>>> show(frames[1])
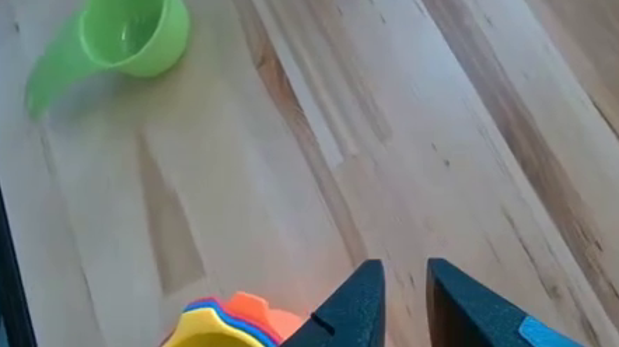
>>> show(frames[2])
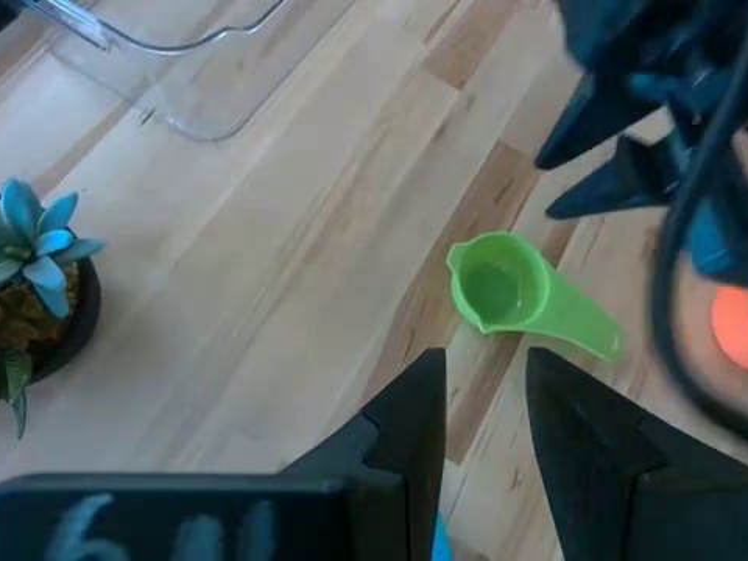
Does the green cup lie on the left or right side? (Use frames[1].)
left

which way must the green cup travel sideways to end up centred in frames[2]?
left

